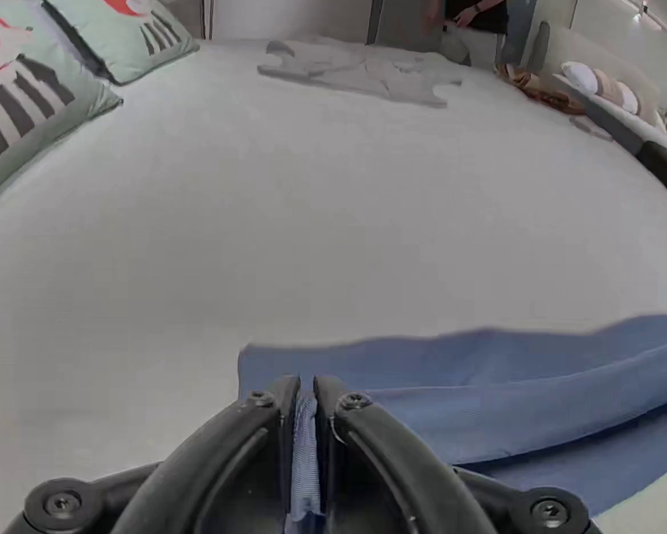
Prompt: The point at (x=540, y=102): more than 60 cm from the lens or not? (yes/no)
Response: Yes

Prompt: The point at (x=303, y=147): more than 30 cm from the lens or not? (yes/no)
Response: Yes

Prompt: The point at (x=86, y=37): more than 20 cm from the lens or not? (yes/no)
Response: Yes

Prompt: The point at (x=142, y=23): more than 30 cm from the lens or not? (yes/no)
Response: Yes

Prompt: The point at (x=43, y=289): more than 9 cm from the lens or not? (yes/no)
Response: Yes

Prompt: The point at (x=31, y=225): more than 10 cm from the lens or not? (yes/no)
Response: Yes

